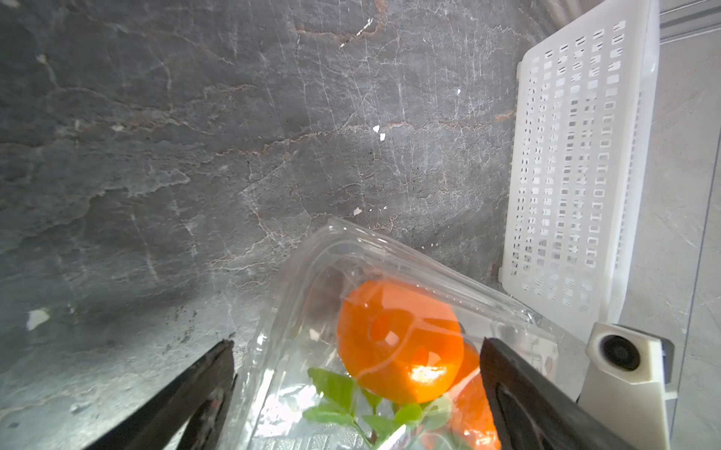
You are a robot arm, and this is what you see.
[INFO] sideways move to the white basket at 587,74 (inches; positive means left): -8.4
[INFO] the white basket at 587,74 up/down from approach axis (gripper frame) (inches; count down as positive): -3.6
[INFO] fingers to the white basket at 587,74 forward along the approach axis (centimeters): 20.3
